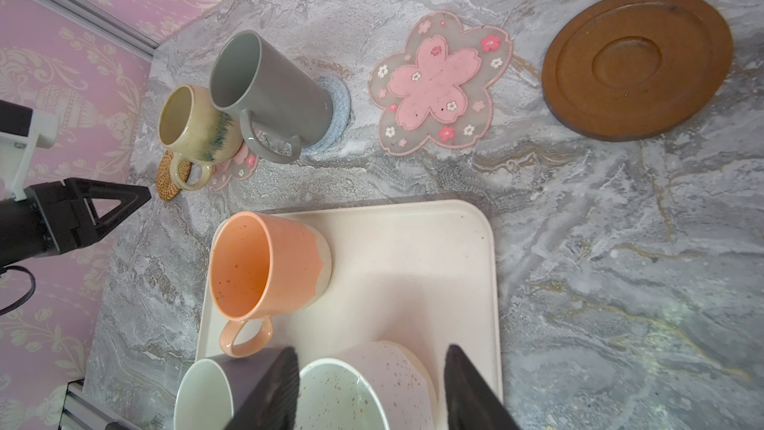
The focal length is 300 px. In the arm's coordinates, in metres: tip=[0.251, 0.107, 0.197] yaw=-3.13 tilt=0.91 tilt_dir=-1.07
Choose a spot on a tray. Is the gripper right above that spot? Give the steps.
Tray: at (412, 288)
Where the gripper would land: (481, 319)
Error right in the image: about -0.059 m
Error up in the image: about 0.023 m
Image right, in the arm's axes = (cos(yaw), sin(yaw)) = (cos(-3.13), sin(-3.13)) = (-1.000, -0.012)
Image up, in the arm's axes = (-sin(yaw), cos(yaw)) = (0.012, -1.000)
Move = error right * image right + error up * image up = -0.059 * (-1.000, -0.012) + 0.023 * (0.012, -1.000) = (0.059, -0.022) m
Target = tip + move = (0.251, 0.107) + (0.059, -0.022) = (0.310, 0.085) m
Distance to move = sqrt(0.059^2 + (-0.022)^2) = 0.063 m
Lined up (within 0.02 m)? 0.063 >= 0.02, so no
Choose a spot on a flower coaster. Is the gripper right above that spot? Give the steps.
Flower coaster: at (430, 83)
Where the gripper would land: (481, 319)
Error right in the image: about -0.026 m
Error up in the image: about 0.216 m
Image right, in the arm's axes = (cos(yaw), sin(yaw)) = (cos(-3.13), sin(-3.13)) = (-1.000, -0.012)
Image up, in the arm's axes = (-sin(yaw), cos(yaw)) = (0.012, -1.000)
Move = error right * image right + error up * image up = -0.026 * (-1.000, -0.012) + 0.216 * (0.012, -1.000) = (0.029, -0.216) m
Target = tip + move = (0.251, 0.107) + (0.029, -0.216) = (0.280, -0.109) m
Distance to move = sqrt(0.029^2 + (-0.216)^2) = 0.218 m
Lined up (within 0.02 m)? 0.218 >= 0.02, so no
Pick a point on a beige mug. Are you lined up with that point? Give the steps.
Beige mug: at (198, 132)
Where the gripper would land: (481, 319)
Error right in the image: about -0.316 m
Error up in the image: about 0.209 m
Image right, in the arm's axes = (cos(yaw), sin(yaw)) = (cos(-3.13), sin(-3.13)) = (-1.000, -0.012)
Image up, in the arm's axes = (-sin(yaw), cos(yaw)) = (0.012, -1.000)
Move = error right * image right + error up * image up = -0.316 * (-1.000, -0.012) + 0.209 * (0.012, -1.000) = (0.319, -0.205) m
Target = tip + move = (0.251, 0.107) + (0.319, -0.205) = (0.570, -0.098) m
Distance to move = sqrt(0.319^2 + (-0.205)^2) = 0.379 m
Lined up (within 0.02 m)? 0.379 >= 0.02, so no
